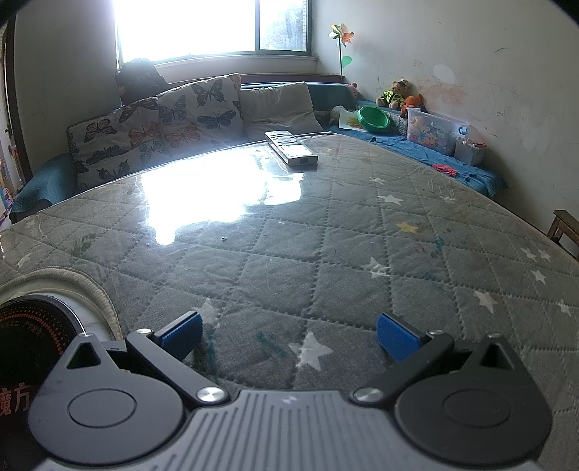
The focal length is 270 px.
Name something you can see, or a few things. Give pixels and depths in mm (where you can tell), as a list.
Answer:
- white rectangular remote control (291, 148): 401 mm
- green plastic bowl (373, 118): 1828 mm
- clear printed storage box (434, 130)
- round cream rope-rimmed container (92, 290)

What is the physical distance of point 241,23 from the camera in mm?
1960

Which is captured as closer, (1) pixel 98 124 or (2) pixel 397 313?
(2) pixel 397 313

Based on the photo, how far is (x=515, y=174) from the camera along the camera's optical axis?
4.237 ft

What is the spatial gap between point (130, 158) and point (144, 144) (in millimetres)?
119

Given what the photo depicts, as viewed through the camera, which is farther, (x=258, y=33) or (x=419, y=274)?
(x=258, y=33)

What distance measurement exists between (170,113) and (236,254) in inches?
62.14

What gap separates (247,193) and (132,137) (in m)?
1.447

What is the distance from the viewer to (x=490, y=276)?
0.187 metres

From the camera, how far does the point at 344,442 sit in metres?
0.040

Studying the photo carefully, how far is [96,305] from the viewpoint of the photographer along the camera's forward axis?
16.8 centimetres

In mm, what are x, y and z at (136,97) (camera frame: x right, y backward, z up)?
(-962, -1295, 979)

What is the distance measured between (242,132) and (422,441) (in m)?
1.826

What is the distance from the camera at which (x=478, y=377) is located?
0.170 ft

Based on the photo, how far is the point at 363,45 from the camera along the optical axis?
6.146 feet

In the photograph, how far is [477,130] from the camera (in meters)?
1.429

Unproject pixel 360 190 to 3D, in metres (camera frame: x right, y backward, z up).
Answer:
(0.086, -0.311, 0.075)

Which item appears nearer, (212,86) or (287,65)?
(212,86)
